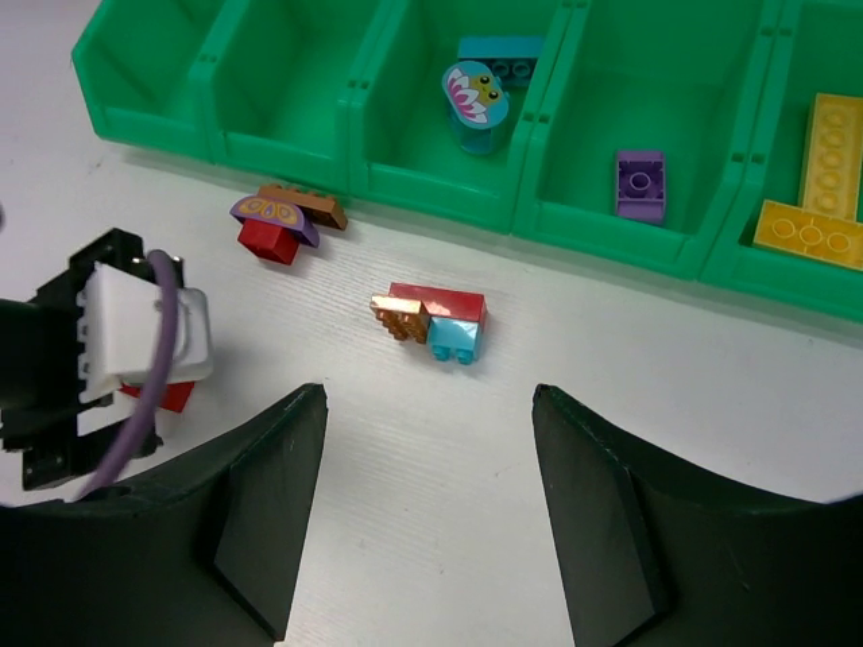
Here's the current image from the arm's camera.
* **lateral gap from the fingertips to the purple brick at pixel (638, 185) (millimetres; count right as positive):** +145
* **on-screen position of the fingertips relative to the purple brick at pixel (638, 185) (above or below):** below
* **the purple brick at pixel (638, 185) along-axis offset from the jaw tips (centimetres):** 23.1
